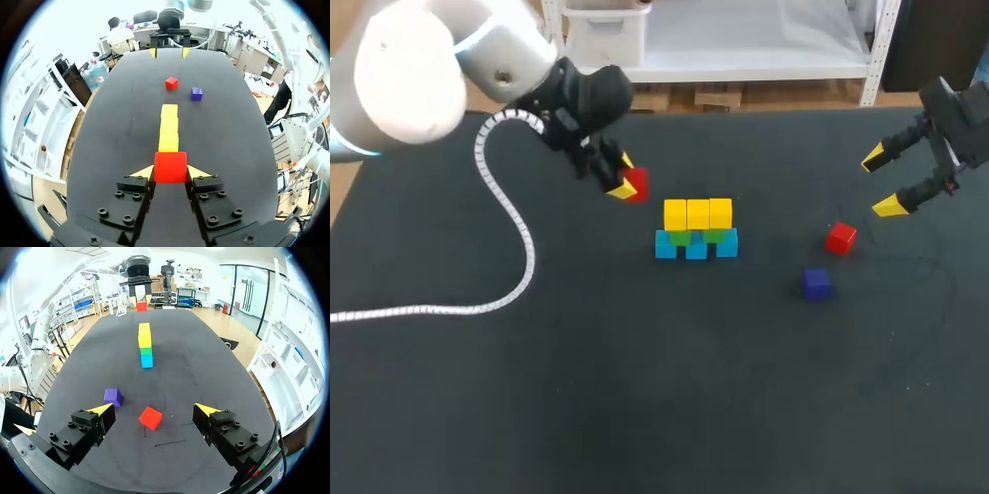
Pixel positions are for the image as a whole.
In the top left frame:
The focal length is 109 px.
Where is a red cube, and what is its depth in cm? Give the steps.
Location: (170, 166)
Edges: (153, 167), (187, 167)
Size in pixels = 187 − 153 = 34 px
Physical size ≈ 3.2 cm
Depth = focal length × physical size / size in pixels = 109 × 3.2 / 34 = 10.3 cm
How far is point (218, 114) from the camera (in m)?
0.308
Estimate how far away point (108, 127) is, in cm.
29.7
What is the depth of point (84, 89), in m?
1.345
